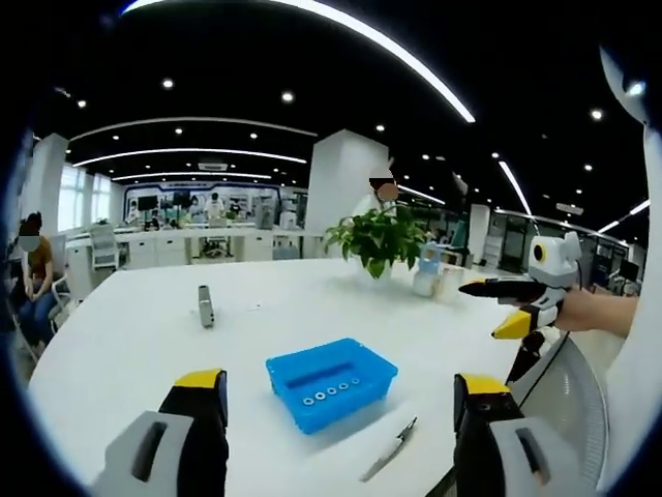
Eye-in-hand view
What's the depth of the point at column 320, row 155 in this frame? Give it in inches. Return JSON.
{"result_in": 132.8}

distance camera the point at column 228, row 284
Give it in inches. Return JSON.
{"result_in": 28.1}

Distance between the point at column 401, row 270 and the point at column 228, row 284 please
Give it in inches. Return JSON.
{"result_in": 36.1}

